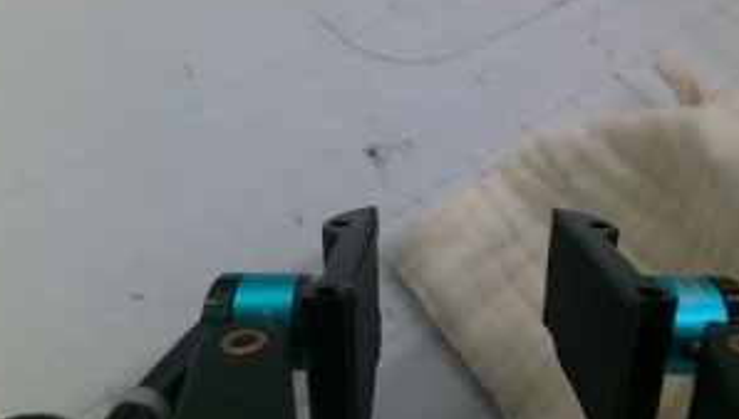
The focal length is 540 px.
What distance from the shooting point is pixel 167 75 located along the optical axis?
15.5 cm

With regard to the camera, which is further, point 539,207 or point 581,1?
point 581,1

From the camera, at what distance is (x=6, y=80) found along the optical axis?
15.1 centimetres

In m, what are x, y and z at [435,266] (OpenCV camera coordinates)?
(0.016, 0.014, 0.128)

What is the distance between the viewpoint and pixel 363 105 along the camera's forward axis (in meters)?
0.152

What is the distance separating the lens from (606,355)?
0.237 ft

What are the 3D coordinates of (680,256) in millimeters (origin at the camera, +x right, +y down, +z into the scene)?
(77, 12, 127)

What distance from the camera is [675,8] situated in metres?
0.181

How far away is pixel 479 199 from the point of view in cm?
13.8

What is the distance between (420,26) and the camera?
0.170 m

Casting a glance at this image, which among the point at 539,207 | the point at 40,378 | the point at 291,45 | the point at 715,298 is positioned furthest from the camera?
the point at 291,45

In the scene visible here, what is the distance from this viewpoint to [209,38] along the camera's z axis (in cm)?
16.3

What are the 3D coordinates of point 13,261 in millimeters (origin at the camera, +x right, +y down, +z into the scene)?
(-79, 12, 125)

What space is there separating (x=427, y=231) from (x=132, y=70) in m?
0.094

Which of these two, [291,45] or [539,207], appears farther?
[291,45]

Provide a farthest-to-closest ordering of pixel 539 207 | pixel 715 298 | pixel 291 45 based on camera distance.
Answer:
pixel 291 45, pixel 539 207, pixel 715 298

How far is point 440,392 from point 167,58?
0.387 feet

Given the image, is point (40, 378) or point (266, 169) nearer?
point (40, 378)

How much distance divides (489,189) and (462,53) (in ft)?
0.162

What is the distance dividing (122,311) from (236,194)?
0.120 ft

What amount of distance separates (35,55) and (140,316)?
86 millimetres

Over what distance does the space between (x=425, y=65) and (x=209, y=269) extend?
8.5 centimetres

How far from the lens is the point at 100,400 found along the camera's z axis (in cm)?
11.0
